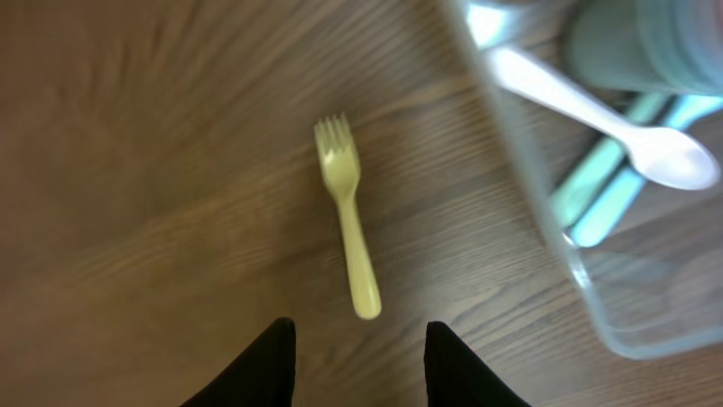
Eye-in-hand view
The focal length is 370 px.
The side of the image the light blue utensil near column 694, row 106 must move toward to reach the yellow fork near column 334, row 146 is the left.
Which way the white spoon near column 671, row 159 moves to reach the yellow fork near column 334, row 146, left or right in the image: left.
